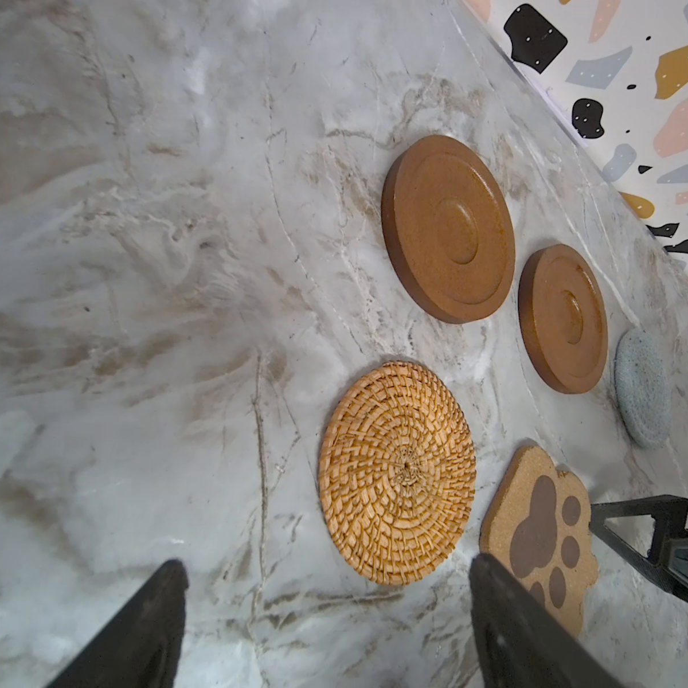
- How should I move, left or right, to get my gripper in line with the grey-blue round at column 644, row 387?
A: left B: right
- B
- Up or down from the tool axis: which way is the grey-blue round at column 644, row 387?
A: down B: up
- A
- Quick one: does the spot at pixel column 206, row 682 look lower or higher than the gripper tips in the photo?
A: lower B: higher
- A
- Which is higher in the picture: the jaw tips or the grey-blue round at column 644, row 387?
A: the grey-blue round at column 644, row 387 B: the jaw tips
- A
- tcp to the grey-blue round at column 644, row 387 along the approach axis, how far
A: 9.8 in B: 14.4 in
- A
